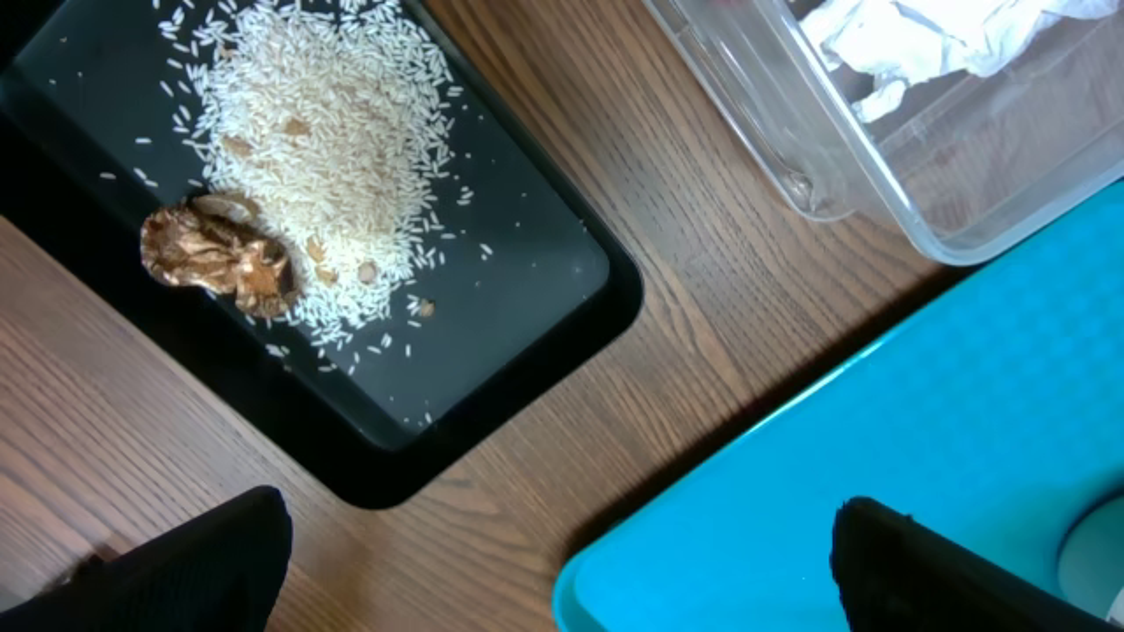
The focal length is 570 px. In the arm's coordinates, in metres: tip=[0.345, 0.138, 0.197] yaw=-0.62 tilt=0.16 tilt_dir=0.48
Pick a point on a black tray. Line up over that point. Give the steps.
Black tray: at (536, 306)
Going straight down, the gripper lands at: (535, 260)
Gap right in the image ~ 0.000 m
Gap up in the image ~ -0.024 m
Image right, in the arm's axes = (cos(yaw), sin(yaw)) = (cos(-0.62), sin(-0.62)) = (0.814, -0.581)
Image up, in the arm's axes = (-sin(yaw), cos(yaw)) = (0.581, 0.814)
Move = gap right * image right + gap up * image up = 0.000 * (0.814, -0.581) + (-0.024) * (0.581, 0.814) = (-0.014, -0.020) m
Goal = tip + move = (0.345, 0.138) + (-0.014, -0.020) = (0.331, 0.118) m
Length of the move = sqrt((-0.014)**2 + (-0.020)**2) = 0.024 m
Lined up to begin with (within 0.02 m)? 0.024 >= 0.02, so no
